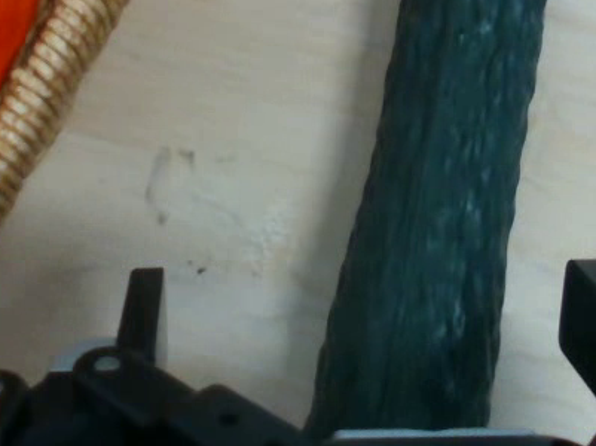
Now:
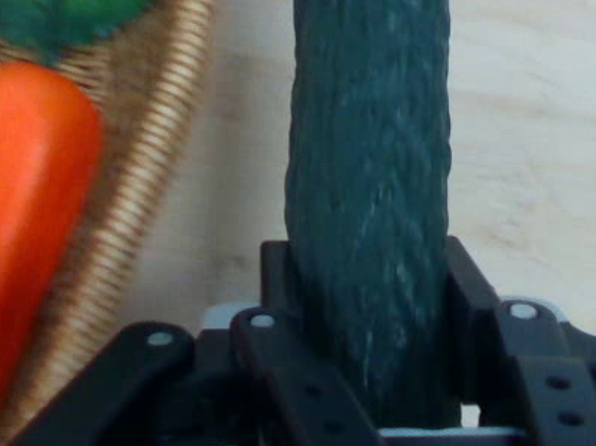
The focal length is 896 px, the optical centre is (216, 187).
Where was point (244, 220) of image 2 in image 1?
[198, 110]
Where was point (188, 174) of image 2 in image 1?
[138, 53]
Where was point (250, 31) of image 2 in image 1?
out of view
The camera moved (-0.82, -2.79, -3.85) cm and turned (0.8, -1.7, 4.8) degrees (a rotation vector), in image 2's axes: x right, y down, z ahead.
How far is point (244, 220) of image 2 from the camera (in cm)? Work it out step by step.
In image 1: (198, 110)
Lens distortion: small
With the camera's turn undone = (198, 110) rotated by (-0.8, 1.7, -4.8) degrees = (219, 123)
Parallax in y = 123 − 220 = -97 px
Pixels from centre = 123 − 187 = -64 px
Depth = (focal length × move down − pixels from centre × move ahead) ÷ parallax = (896 × (-2.79) − (-64) × (-3.85)) ÷ (-97) = (-2499.84 − 246.4) ÷ (-97) = -2746.24 ÷ (-97) = 28.3 cm
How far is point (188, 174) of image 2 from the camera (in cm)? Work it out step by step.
In image 1: (138, 53)
Lens distortion: small
With the camera's turn undone = (138, 53) rotated by (-0.8, 1.7, -4.8) degrees = (154, 72)
Parallax in y = 72 − 174 = -102 px
Pixels from centre = 72 − 187 = -115 px
Depth = (focal length × move down − pixels from centre × move ahead) ÷ parallax = (896 × (-2.79) − (-115) × (-3.85)) ÷ (-102) = (-2499.84 − 442.75) ÷ (-102) = -2942.59 ÷ (-102) = 28.8 cm
